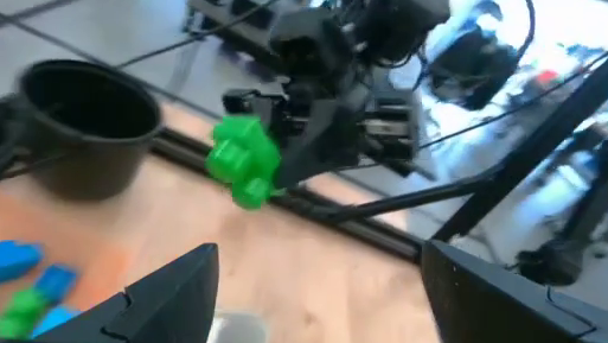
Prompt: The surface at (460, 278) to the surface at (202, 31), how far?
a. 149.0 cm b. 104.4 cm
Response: b. 104.4 cm

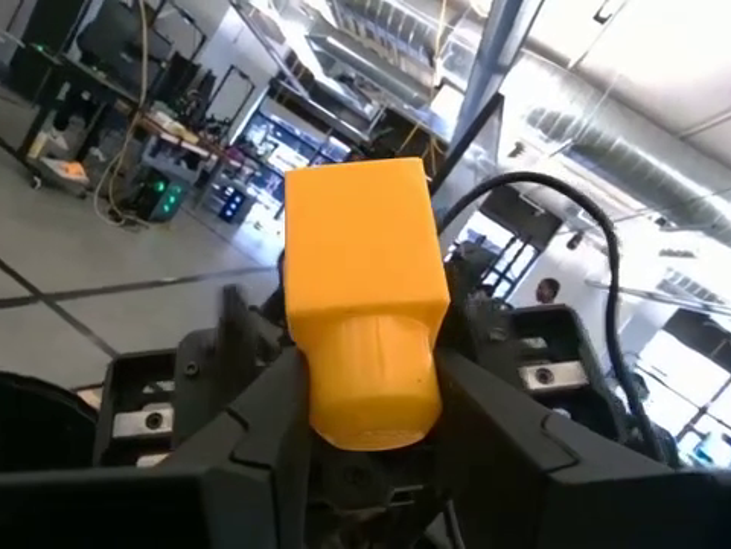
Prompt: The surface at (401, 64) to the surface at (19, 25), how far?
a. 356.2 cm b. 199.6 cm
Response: a. 356.2 cm

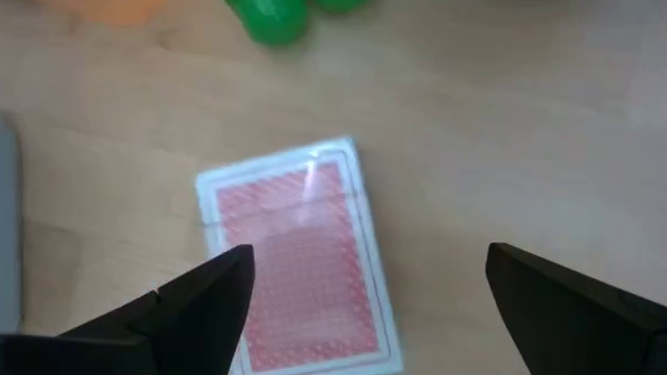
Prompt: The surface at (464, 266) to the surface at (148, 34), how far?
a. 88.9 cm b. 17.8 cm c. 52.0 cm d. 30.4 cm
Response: b. 17.8 cm

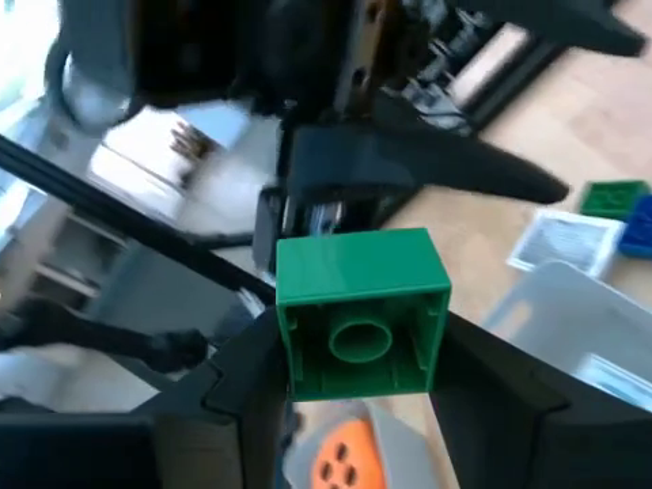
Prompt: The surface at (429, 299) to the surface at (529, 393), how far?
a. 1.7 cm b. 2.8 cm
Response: b. 2.8 cm

